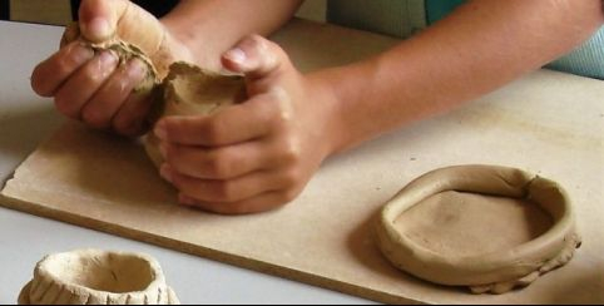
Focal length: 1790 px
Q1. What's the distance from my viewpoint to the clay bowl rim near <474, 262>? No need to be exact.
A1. about 1.06m

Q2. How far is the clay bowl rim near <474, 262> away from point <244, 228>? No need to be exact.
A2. about 0.15m

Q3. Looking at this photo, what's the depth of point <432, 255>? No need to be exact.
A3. about 1.07m

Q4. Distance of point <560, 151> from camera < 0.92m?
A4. nope

